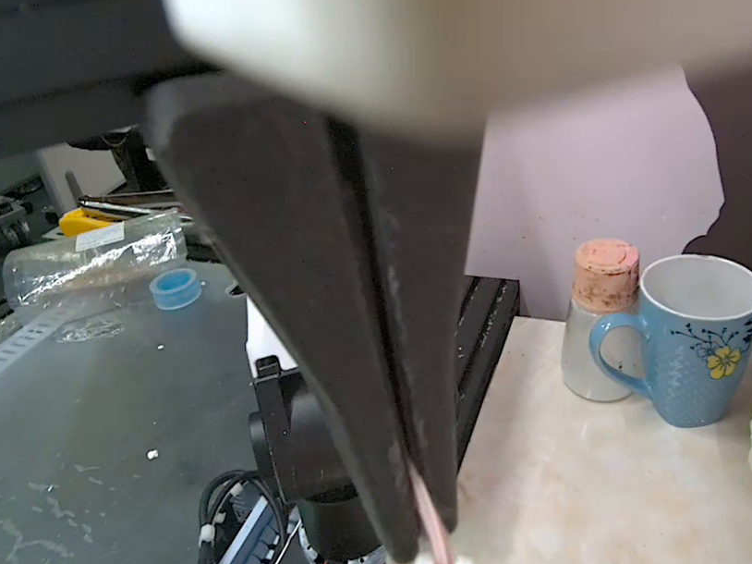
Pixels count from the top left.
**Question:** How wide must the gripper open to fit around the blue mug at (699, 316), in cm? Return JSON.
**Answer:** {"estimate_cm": 8.6}

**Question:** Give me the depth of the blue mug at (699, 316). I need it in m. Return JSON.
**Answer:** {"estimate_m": 0.447}

